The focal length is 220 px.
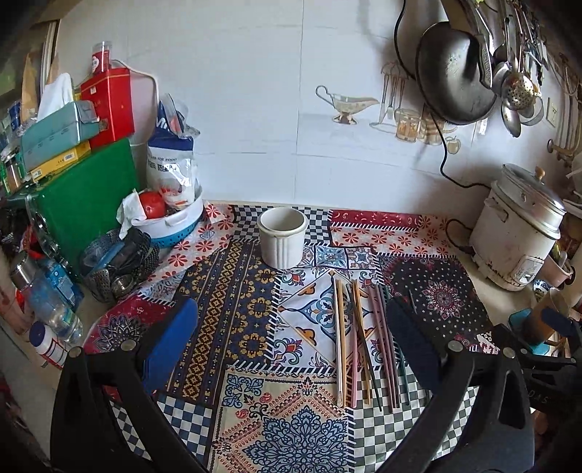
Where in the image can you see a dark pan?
(455, 73)

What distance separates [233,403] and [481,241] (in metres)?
0.64

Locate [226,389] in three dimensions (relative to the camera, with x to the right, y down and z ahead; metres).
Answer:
(-0.090, 0.215, 0.245)

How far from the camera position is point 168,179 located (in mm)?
387

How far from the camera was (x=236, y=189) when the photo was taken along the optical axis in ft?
1.78

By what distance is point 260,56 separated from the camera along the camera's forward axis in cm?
34.9

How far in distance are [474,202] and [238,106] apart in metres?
0.69

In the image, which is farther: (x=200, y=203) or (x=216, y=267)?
(x=200, y=203)

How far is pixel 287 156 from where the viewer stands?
0.48 meters

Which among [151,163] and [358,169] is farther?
[358,169]

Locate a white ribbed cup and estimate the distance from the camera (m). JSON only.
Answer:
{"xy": [282, 237], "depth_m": 0.381}

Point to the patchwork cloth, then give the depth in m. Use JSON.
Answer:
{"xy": [233, 298], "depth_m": 0.376}

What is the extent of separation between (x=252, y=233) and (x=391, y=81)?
0.47 metres

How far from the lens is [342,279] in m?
0.42

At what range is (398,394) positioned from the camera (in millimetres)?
234

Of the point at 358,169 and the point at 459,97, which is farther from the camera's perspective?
the point at 358,169

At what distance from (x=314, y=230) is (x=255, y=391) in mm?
388

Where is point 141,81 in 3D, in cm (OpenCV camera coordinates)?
(-37.2, -37.9, 36.1)

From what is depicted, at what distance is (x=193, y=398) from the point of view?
0.23 metres

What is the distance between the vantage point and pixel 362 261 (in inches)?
18.23
